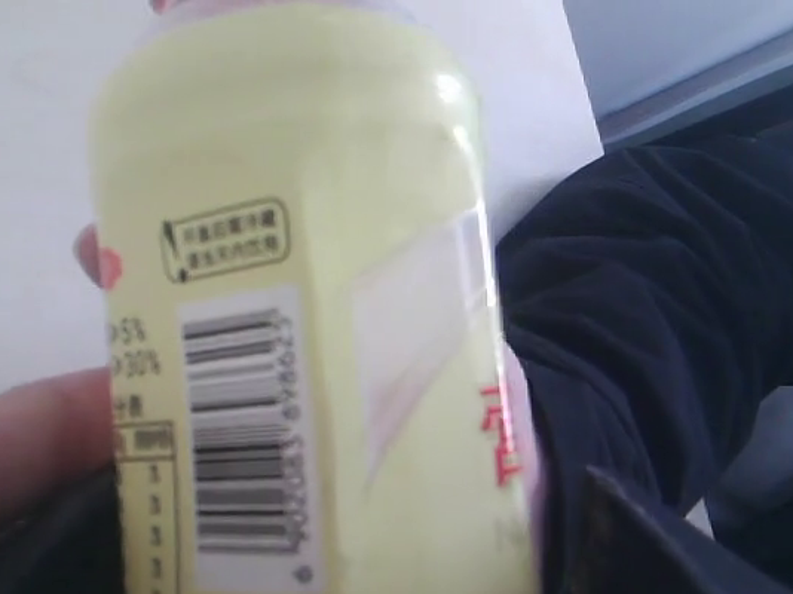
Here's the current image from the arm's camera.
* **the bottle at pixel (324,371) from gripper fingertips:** 45 mm
